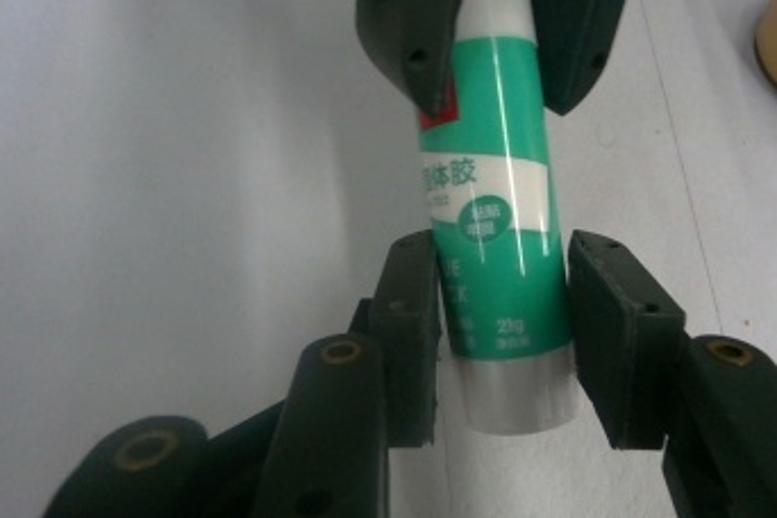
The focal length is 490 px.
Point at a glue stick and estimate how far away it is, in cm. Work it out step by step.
Pixel: (489, 191)
Opposite edges: (430, 212), (552, 196)
Size in pixels = √((552 − 430)² + (212 − 196)²) = 123 px
True size ≈ 2.2 cm
Distance from the camera = focal length × true size / size in pixels = 490 × 2.2 / 123 = 8.8 cm
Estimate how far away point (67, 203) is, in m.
0.114
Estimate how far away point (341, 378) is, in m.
0.062
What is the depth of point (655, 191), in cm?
16.1
